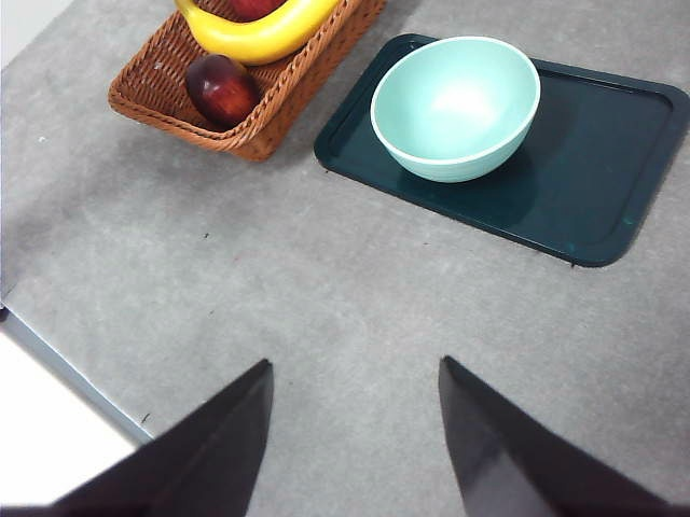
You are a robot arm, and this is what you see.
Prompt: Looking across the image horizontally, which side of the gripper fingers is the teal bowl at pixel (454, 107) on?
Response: right

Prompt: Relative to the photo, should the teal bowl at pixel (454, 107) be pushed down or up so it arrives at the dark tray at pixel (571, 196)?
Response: down

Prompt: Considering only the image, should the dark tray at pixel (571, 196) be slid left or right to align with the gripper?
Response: left

